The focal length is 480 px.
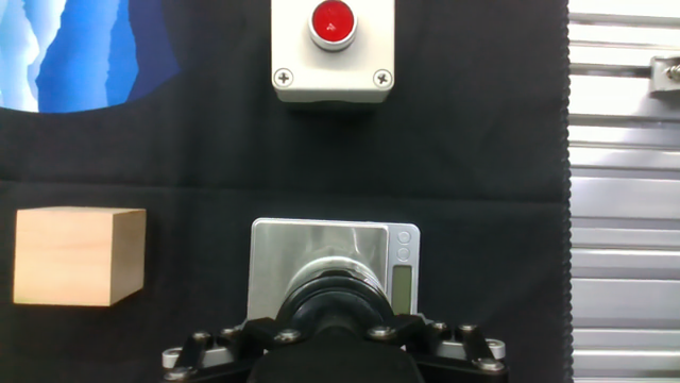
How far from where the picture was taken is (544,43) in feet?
1.248

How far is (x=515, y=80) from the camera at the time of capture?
1.245 ft

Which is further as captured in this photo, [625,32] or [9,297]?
[625,32]

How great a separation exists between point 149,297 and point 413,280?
0.201m

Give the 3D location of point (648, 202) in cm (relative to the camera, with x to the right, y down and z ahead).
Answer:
(24.4, 1.2, 38.5)

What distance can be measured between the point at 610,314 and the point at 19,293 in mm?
425

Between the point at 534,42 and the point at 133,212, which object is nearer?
the point at 133,212

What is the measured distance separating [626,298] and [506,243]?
107 millimetres

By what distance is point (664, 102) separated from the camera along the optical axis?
1.267ft

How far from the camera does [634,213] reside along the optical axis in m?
0.384

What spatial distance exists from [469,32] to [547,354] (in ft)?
0.852

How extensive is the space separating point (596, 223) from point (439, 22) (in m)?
0.202

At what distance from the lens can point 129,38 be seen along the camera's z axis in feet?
1.202

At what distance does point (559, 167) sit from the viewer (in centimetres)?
38.0

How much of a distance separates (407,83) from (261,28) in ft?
0.395

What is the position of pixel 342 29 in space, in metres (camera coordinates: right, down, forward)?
(0.000, -0.091, 0.278)

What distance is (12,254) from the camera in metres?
0.362

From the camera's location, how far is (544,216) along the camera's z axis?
0.379 metres

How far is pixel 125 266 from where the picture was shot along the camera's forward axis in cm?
33.2

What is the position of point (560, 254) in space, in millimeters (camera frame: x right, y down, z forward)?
(171, 53, 380)
